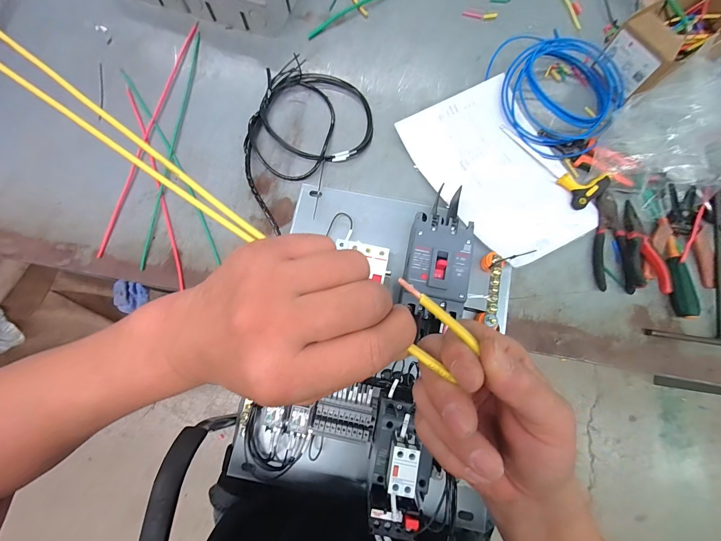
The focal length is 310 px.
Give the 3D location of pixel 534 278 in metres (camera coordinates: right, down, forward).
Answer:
(0.255, 0.012, 0.456)

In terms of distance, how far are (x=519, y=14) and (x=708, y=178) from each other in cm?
41.1

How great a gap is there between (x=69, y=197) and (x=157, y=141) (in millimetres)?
162

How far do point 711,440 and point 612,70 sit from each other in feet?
4.18

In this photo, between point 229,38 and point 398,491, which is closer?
point 398,491

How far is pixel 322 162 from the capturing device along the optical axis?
0.49 meters

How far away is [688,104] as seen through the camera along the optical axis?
0.41 meters

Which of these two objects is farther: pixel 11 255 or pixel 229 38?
pixel 229 38

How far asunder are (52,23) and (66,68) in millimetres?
120

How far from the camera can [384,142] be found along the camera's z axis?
50.4cm

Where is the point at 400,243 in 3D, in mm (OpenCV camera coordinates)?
(59, -40, 456)

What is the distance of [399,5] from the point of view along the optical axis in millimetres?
576

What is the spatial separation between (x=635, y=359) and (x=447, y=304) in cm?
29.2

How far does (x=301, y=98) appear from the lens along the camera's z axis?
527 mm

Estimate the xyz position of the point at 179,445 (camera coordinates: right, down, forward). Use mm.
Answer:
(-246, 237, 421)

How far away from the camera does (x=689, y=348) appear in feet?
1.40

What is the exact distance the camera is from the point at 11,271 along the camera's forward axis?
0.66 meters

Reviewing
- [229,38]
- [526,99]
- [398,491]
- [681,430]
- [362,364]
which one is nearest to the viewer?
[362,364]

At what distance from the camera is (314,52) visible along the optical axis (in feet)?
1.78

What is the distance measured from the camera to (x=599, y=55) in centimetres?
50.7

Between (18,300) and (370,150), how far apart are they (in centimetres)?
82.8

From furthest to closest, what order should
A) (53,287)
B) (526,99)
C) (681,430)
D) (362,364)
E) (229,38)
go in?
(681,430) → (53,287) → (229,38) → (526,99) → (362,364)

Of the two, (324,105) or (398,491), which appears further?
(324,105)
